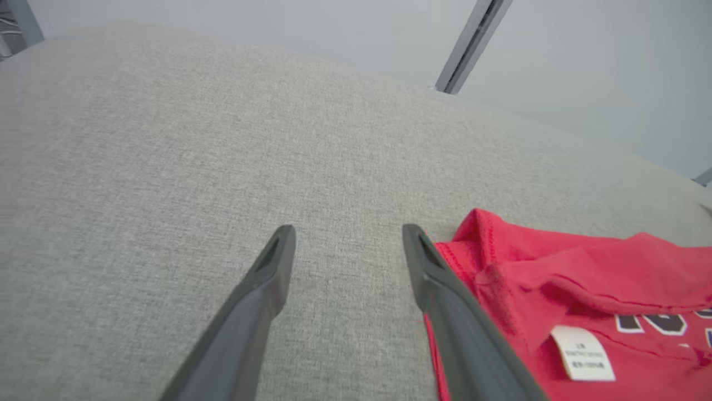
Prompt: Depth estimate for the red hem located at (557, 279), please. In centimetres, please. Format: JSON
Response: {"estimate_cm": 14.8}

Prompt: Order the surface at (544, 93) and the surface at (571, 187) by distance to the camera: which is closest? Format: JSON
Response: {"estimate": "surface at (571, 187)"}

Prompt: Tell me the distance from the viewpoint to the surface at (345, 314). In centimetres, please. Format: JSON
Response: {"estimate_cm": 13.7}

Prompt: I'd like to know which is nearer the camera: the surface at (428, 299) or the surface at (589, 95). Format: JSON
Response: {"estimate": "surface at (428, 299)"}

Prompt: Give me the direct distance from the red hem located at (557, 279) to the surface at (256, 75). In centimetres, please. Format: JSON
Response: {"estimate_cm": 29.2}

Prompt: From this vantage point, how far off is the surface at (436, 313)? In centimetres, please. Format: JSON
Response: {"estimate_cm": 7.3}

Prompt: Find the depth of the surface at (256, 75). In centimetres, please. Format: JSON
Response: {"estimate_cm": 26.1}

